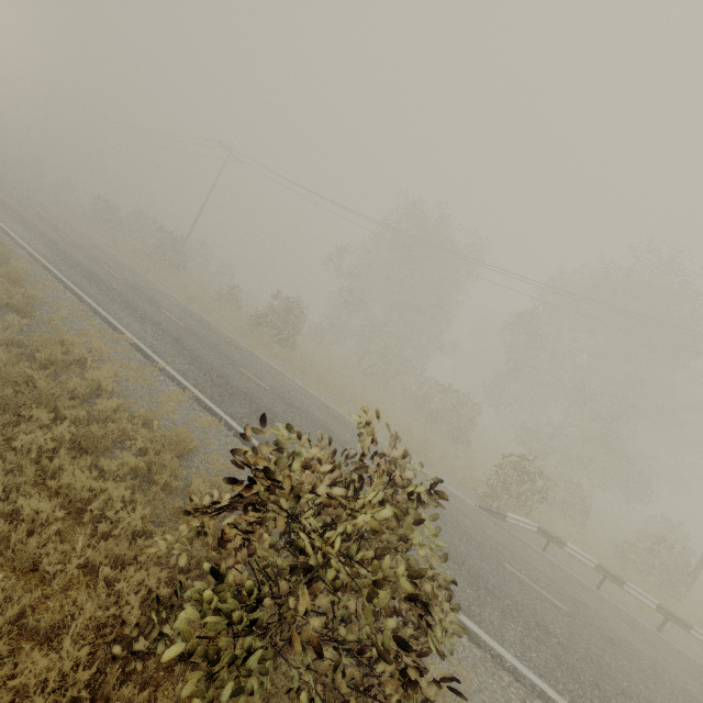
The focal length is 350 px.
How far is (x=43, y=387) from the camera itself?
688 cm

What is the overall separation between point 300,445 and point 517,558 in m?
10.9

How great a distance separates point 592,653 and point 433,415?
56.9 ft

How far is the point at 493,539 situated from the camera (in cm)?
1149

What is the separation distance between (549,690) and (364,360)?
1325 inches

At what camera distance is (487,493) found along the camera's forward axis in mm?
14711

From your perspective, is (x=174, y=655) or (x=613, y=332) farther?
(x=613, y=332)

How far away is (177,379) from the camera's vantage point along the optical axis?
36.6 feet

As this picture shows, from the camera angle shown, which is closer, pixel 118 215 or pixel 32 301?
pixel 32 301

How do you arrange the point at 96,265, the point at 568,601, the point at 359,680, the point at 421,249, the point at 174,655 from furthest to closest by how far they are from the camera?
the point at 421,249, the point at 96,265, the point at 568,601, the point at 359,680, the point at 174,655

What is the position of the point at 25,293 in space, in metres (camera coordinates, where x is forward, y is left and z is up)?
(11.53, 10.68, 1.89)

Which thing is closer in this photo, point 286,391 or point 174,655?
point 174,655

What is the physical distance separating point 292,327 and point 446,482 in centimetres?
1414

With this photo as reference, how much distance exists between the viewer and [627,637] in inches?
387

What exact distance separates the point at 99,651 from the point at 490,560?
9.47m

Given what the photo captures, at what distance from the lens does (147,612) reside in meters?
4.54

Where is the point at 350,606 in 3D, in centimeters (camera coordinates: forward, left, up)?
(403, 1, -293)

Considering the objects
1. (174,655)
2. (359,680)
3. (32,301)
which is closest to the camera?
(174,655)

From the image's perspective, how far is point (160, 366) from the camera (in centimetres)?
1142

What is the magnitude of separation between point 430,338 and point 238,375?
855 inches

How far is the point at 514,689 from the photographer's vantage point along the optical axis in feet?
20.9

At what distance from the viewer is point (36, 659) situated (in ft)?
10.9

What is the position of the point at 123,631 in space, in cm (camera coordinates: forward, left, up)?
(377, 244, -300)
